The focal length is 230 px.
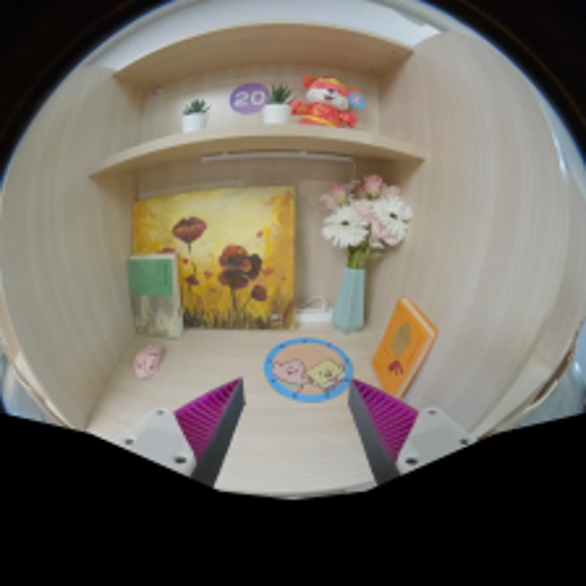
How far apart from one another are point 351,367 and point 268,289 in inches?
11.86

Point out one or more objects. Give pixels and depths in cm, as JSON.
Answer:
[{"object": "orange card", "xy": [404, 344], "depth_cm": 41.4}, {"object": "poppy painting", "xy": [221, 255], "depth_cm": 59.1}]

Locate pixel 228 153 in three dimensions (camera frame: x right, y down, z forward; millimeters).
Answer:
(-171, -369, 508)

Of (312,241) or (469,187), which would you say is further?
(312,241)

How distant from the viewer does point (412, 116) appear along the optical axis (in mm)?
334

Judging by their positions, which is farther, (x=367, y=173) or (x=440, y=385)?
(x=367, y=173)

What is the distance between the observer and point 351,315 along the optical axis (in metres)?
0.610

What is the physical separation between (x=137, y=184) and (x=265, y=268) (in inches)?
19.96

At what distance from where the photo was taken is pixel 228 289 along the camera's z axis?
2.022 feet

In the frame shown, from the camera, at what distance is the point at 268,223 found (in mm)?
573

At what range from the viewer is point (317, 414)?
0.416 m

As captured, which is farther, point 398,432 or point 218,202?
point 218,202

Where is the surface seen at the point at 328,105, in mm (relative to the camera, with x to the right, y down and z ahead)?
(83, -446, 404)

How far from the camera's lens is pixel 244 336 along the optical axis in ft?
2.086

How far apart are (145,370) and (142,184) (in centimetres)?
55.0

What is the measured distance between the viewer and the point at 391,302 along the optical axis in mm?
546

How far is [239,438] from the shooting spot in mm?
358

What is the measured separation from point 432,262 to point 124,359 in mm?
791
